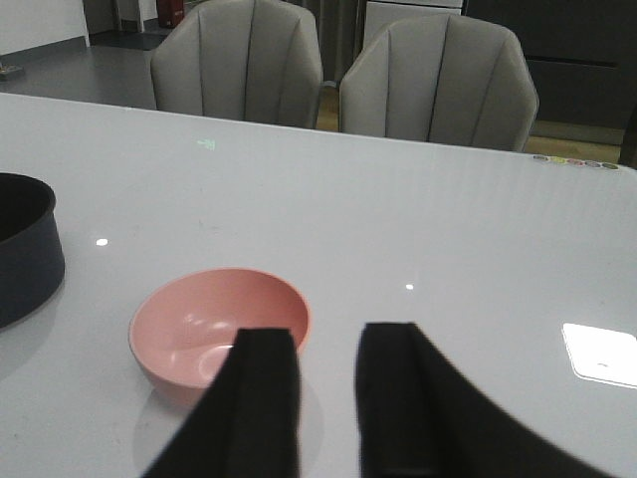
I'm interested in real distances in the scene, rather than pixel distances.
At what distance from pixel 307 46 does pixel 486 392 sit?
1.084 m

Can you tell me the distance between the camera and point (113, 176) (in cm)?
71.3

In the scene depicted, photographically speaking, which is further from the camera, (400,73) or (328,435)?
(400,73)

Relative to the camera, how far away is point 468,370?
1.386 ft

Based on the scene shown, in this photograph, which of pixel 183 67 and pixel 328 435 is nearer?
pixel 328 435

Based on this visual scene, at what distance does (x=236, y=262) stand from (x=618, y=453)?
1.251 ft

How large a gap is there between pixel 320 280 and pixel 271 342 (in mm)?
423

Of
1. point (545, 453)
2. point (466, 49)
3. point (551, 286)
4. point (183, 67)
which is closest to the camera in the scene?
point (545, 453)

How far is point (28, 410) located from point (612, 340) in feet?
1.654

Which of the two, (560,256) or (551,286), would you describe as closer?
(551,286)

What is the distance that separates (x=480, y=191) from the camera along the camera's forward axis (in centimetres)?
73.2

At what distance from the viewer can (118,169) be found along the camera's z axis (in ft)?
2.410

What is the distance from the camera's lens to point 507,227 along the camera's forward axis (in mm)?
642

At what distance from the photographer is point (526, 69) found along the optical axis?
3.791 ft

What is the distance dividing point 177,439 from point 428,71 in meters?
1.308

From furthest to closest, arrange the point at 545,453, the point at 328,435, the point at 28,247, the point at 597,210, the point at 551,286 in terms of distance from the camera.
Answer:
the point at 597,210, the point at 551,286, the point at 28,247, the point at 328,435, the point at 545,453

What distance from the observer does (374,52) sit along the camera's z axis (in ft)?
4.064

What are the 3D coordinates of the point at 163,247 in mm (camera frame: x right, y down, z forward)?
(-172, 23, 559)

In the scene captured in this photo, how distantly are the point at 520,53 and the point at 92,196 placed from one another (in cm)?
101.1

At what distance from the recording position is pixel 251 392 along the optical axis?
0.086 meters

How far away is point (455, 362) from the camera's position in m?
0.431

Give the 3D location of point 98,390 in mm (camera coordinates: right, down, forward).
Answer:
(-169, 127, 385)

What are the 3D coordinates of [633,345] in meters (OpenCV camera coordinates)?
(0.298, 0.110, 0.463)
